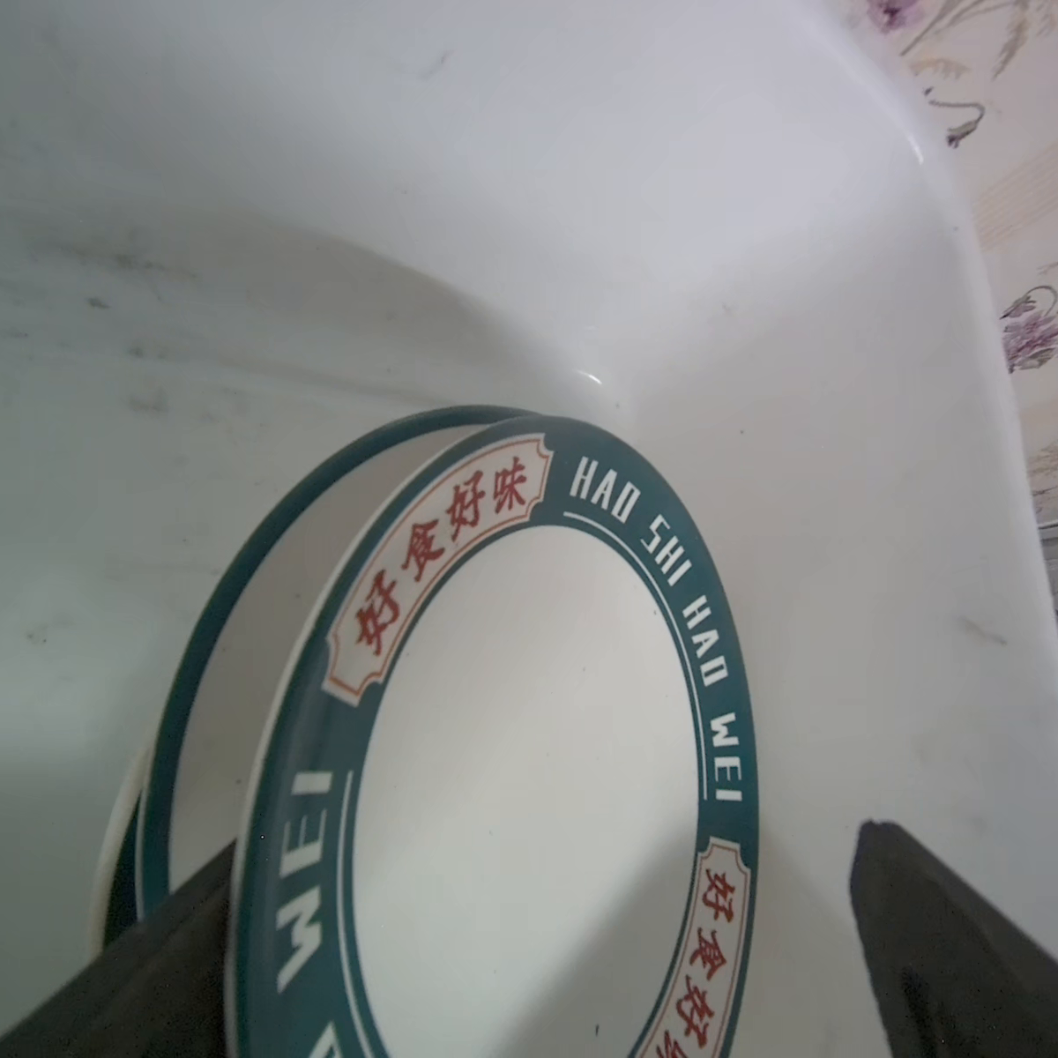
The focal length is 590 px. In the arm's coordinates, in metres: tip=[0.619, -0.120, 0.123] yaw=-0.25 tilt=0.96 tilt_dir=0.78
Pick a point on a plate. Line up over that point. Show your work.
Plate: at (258, 607)
Where the gripper would land: (465, 826)
Gap right in the picture ~ -0.043 m
Gap up in the picture ~ 0.042 m
Picture right, in the arm's axes = (cos(yaw), sin(yaw)) = (cos(-0.25), sin(-0.25)) = (0.969, -0.247)
Picture up, in the arm's axes = (-sin(yaw), cos(yaw)) = (0.247, 0.969)
Move = gap right * picture right + gap up * picture up = -0.043 * (0.969, -0.247) + 0.042 * (0.247, 0.969) = (-0.031, 0.051) m
Goal = tip + move = (0.619, -0.120) + (-0.031, 0.051) = (0.588, -0.069) m
Length of the move = sqrt((-0.031)**2 + 0.051**2) = 0.060 m
Lined up before moving (within 0.02 m)? 0.060 >= 0.02, so no
